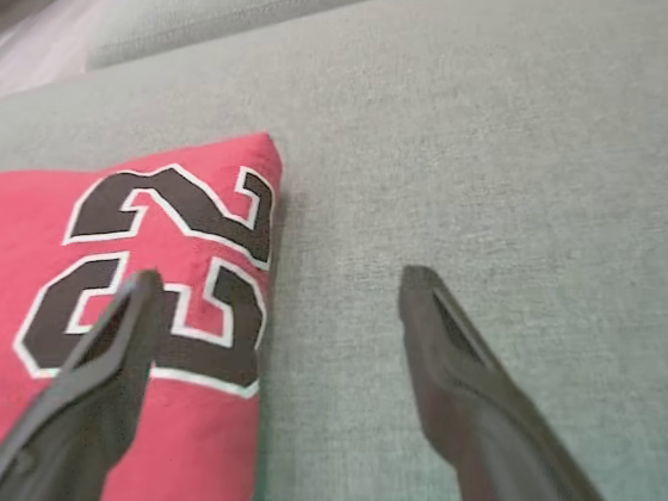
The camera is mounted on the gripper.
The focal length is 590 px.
Along the camera's viewing axis, the spot at pixel <278, 484> is 15.7 cm out.
Seen from the camera, the spot at pixel <363, 47> lies further off than the spot at pixel <378, 340> by about 13.5 cm.
Seen from the camera, the spot at pixel <531, 192> lies at a depth of 20.3 cm.
Comparing how far the spot at pixel <197, 338> and the spot at pixel <339, 12> are from the camera, the nearer is the spot at pixel <197, 338>.
From the viewpoint of this photo, the spot at pixel <427, 309> is 9.9 cm away.
